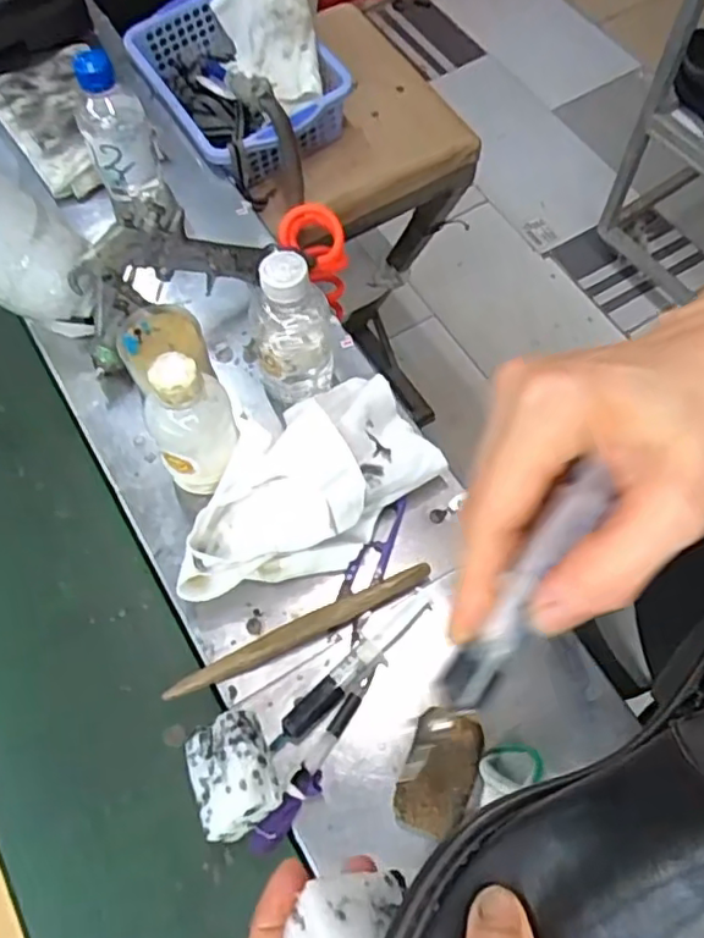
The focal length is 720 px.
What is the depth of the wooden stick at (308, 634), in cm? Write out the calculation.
Endpoints: (162, 699), (431, 569)
Physical size ≈ 20.7 cm
Size in the image = √((431 − 162)² + (699 − 569)²) = 299 px
Distance from the camera = focal length × physical size / size in the image = 720 × 20.7 / 299 = 49.8 cm
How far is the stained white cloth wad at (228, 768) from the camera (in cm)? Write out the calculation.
Endpoints: (214, 720), (249, 832)
Physical size ≈ 7.5 cm
Size in the image = √((249 − 214)² + (832 − 720)²) = 117 px
Distance from the camera = focal length × physical size / size in the image = 720 × 7.5 / 117 = 46.2 cm
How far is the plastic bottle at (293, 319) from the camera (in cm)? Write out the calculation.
Endpoints: (277, 249), (286, 408)
Physical size ≈ 12.1 cm
Size in the image = √((286 − 277)² + (408 − 249)²) = 159 px
Distance from the camera = focal length × physical size / size in the image = 720 × 12.1 / 159 = 54.8 cm
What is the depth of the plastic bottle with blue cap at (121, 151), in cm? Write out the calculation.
Endpoints: (83, 50), (157, 230)
Physical size ≈ 17.7 cm
Size in the image = √((157 − 83)² + (230 − 50)²) = 195 px
Distance from the camera = focal length × physical size / size in the image = 720 × 17.7 / 195 = 65.4 cm
